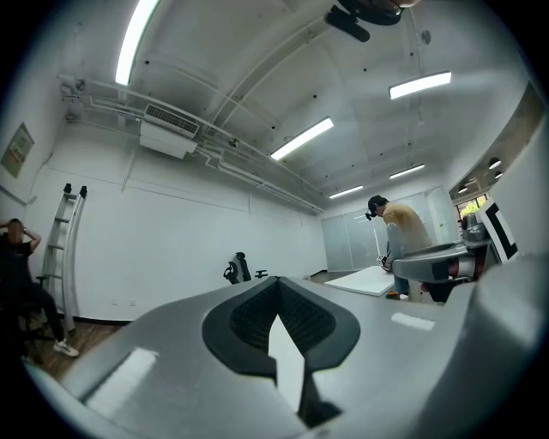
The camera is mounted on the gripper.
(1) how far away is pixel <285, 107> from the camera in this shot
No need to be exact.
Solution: 4.0 m
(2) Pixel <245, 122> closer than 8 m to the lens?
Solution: Yes
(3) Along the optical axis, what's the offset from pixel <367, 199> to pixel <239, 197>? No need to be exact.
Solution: -2.8 m
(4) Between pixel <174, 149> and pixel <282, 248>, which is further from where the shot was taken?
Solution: Pixel <282, 248>
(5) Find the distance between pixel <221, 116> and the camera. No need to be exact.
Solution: 3.8 m
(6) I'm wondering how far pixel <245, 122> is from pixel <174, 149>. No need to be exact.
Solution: 2.9 m
